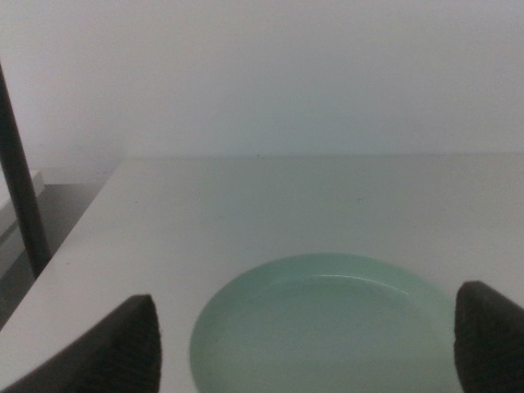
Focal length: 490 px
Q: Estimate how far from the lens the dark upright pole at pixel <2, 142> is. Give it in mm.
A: Around 390 millimetres.
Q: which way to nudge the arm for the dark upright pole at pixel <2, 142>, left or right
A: Left.
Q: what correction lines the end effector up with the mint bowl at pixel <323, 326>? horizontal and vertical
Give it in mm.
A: Right by 15 millimetres, down by 150 millimetres.
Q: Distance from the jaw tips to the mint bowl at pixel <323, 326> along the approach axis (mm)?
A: Around 199 millimetres.
